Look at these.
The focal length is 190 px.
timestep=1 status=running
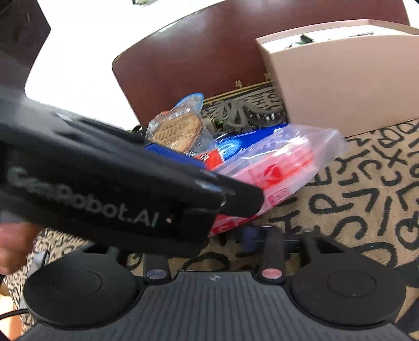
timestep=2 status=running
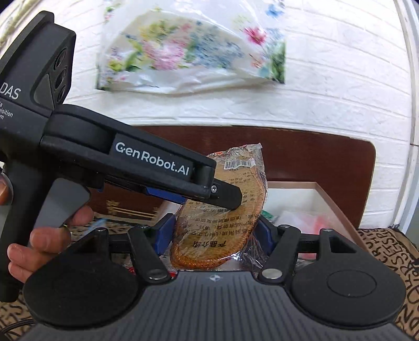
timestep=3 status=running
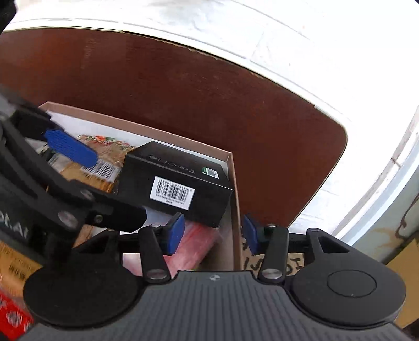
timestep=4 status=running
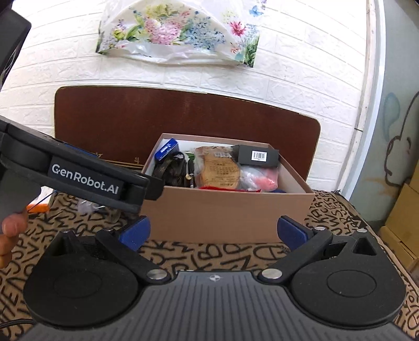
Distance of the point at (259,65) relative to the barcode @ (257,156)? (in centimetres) 24.4 centimetres
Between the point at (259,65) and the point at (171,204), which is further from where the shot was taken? the point at (259,65)
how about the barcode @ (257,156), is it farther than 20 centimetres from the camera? yes
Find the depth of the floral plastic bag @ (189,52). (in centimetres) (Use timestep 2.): 34.5 centimetres
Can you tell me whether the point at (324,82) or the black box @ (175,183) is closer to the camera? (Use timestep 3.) the black box @ (175,183)
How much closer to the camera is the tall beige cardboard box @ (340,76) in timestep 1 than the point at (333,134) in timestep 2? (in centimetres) 22.7 centimetres
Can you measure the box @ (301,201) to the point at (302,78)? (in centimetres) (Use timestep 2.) 28.0 centimetres
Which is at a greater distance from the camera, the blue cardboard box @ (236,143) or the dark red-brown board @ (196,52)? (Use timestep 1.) the dark red-brown board
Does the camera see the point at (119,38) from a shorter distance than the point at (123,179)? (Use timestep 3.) no
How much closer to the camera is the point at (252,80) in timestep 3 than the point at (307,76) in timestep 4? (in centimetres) 18.9 centimetres
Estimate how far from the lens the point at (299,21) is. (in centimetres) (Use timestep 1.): 29.5 centimetres
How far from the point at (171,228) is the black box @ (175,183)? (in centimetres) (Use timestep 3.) 7.1 centimetres
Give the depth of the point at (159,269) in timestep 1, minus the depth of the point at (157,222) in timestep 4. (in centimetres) -19.0 centimetres
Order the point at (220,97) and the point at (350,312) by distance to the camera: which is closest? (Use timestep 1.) the point at (350,312)
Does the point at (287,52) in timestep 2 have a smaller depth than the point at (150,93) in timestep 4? yes
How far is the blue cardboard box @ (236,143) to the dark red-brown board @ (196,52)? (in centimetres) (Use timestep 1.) 30.6 centimetres
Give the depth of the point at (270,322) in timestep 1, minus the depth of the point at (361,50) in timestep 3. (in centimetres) -17.2 centimetres
